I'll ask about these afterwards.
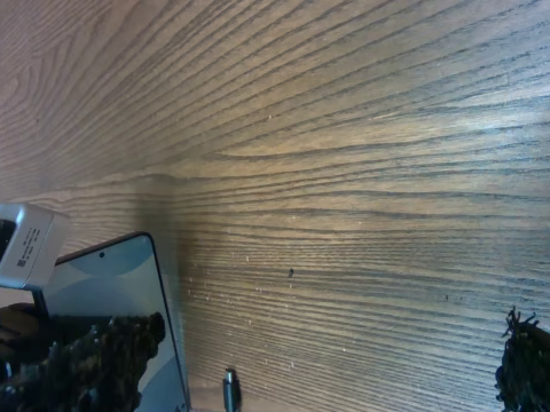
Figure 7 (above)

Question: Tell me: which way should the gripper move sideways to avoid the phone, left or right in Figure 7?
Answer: right

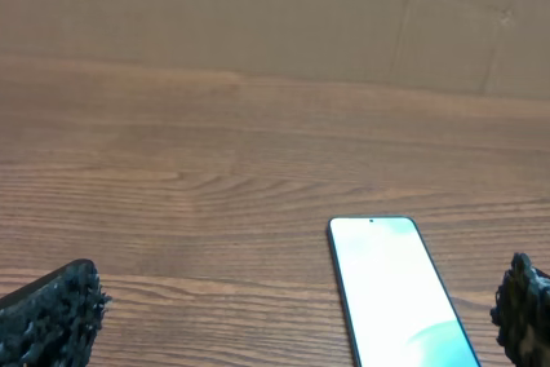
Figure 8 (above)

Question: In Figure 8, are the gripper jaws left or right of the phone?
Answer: left

